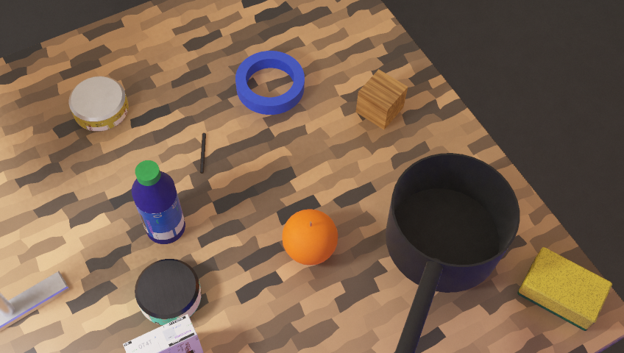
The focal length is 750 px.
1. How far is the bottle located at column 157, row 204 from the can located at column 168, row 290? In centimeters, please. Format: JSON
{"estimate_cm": 11.8}
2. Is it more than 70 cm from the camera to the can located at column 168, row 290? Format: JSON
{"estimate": true}
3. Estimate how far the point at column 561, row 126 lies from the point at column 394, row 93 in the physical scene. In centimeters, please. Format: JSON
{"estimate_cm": 108.0}
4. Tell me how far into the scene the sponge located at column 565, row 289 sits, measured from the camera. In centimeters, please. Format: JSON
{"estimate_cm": 100.2}
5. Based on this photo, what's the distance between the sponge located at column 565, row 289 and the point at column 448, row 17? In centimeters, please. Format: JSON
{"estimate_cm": 139.8}
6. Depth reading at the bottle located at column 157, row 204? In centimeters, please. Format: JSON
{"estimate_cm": 96.7}
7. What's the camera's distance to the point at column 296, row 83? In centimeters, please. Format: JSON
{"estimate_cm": 118.0}
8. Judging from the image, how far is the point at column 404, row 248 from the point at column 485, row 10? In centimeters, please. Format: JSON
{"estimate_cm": 146.5}
